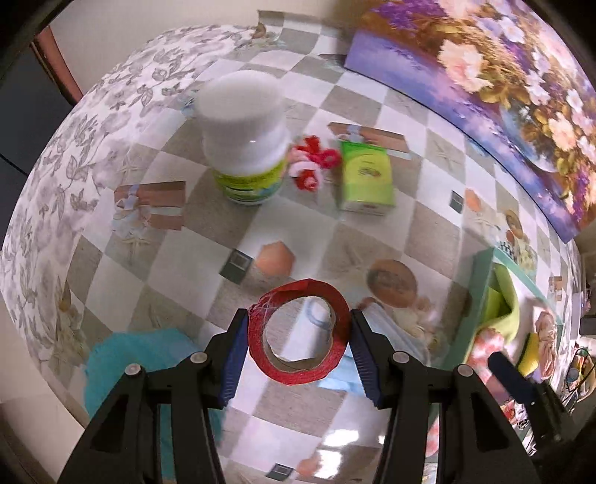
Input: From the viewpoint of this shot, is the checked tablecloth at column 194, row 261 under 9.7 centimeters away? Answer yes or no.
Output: no
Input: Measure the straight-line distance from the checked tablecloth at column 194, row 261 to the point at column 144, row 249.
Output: roughly 5.5 centimeters
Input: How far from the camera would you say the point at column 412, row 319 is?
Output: roughly 18.3 centimeters
